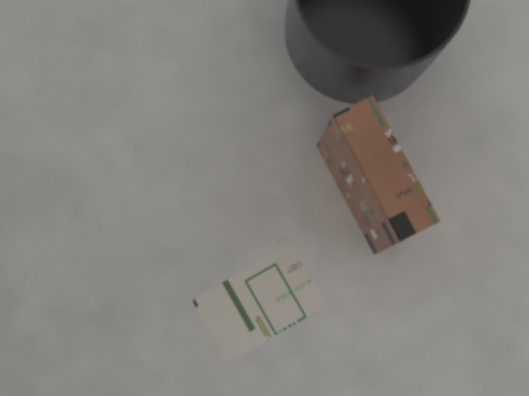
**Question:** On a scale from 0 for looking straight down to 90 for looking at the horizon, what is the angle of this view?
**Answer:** about 7 deg

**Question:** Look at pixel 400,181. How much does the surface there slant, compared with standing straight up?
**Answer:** about 90 deg

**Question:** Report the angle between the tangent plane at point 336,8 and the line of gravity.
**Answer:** about 90 deg

